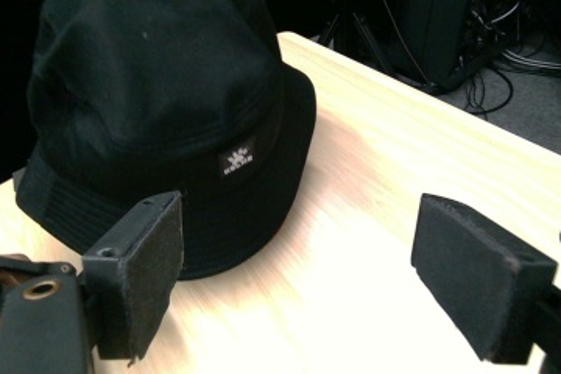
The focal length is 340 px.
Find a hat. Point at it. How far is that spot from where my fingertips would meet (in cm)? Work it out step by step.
Where the fingertips would meet: at (290, 212), depth: about 11.2 cm
Hat: at (172, 105), depth: about 19.7 cm
Ahead = object depth - fingertip depth = 19.7 - 11.2 = 8.5 cm
Right of the fingertips: about -6.2 cm
Down from the fingertips: about -5.7 cm
Total distance = sqrt(ahead^2 + right^2 + down^2) = sqrt(8.5^2 + (-6.2)^2 + (-5.7)^2) = 12.0 cm
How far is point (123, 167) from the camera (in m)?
0.209
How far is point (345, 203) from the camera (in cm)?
36.8
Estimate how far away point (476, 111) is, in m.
1.331
